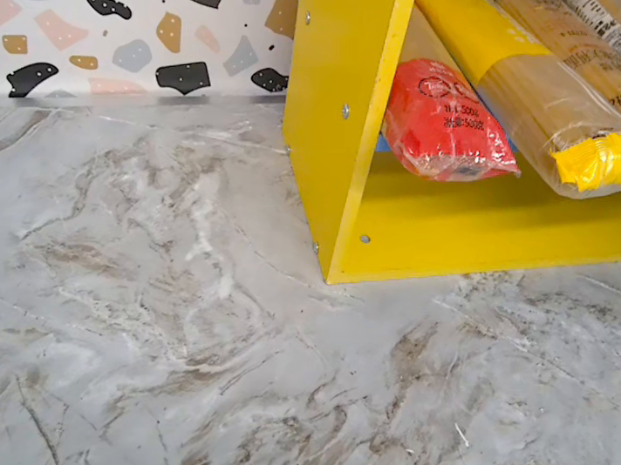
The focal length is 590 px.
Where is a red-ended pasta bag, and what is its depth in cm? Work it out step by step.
Pixel: (443, 134)
Edges: (388, 144), (469, 88)
Apparent span = √((469 - 388)² + (144 - 88)²) = 98 px
Real span ≈ 6.2 cm
Depth = focal length × real span / apparent span = 590 × 6.2 / 98 = 37.3 cm
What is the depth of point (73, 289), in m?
0.441
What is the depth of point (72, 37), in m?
0.580
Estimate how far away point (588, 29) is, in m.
0.517
